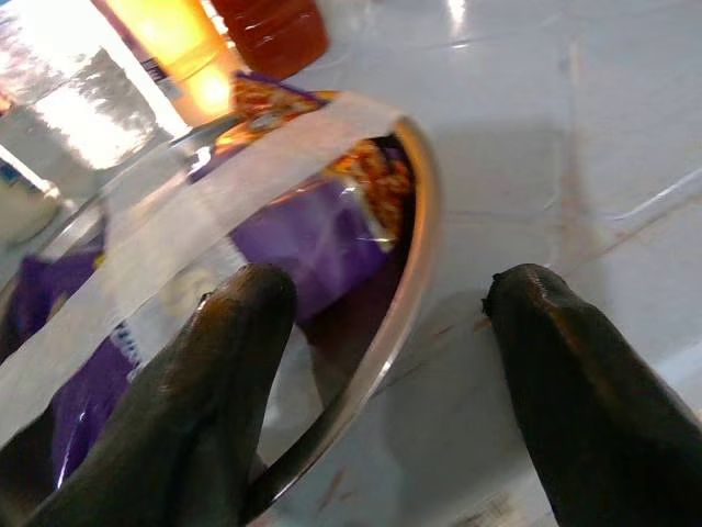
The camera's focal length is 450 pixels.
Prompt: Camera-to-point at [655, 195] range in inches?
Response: 4.4 inches

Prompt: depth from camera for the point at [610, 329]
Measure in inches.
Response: 2.7 inches

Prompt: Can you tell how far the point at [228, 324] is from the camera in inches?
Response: 2.8 inches

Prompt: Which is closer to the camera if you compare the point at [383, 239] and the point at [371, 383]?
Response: The point at [371, 383]

